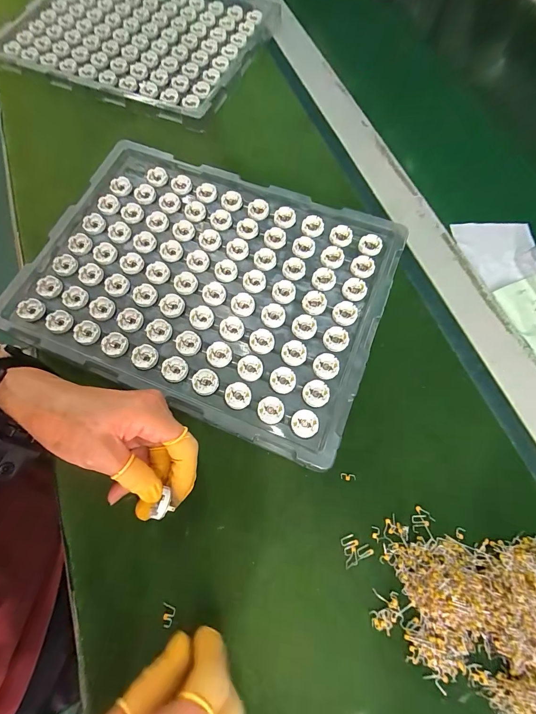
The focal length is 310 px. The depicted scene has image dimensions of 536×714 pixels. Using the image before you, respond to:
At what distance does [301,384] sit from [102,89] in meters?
0.469

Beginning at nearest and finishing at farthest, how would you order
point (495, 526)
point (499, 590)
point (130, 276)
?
point (499, 590) < point (495, 526) < point (130, 276)

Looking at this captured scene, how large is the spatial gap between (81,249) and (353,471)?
1.130 ft

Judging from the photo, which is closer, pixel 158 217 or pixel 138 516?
pixel 138 516

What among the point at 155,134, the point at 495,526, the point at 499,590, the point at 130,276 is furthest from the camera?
the point at 155,134

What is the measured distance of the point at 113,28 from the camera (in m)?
0.438

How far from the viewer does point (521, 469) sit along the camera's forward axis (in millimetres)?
266

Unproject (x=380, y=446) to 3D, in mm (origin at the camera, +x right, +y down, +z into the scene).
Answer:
(95, 76, 272)

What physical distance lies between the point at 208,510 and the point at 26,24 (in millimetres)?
692

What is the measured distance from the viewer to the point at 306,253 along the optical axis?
32.2 cm

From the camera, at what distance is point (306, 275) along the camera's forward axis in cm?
31.5

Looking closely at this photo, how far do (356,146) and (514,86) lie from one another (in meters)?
0.713

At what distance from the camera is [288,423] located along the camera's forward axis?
27.1 cm

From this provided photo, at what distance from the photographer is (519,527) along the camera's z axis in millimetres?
254

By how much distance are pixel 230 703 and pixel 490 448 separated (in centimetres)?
25.4

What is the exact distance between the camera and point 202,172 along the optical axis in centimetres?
34.9

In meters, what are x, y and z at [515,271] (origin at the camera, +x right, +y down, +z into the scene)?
(0.266, -0.093, 0.346)

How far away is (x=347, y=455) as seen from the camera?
10.55 inches

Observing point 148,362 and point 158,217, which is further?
point 158,217

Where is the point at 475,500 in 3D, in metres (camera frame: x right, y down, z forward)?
(0.166, 0.115, 0.260)

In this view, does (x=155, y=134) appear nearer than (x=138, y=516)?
No

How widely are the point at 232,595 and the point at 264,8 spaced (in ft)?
2.369

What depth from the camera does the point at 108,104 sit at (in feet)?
1.304
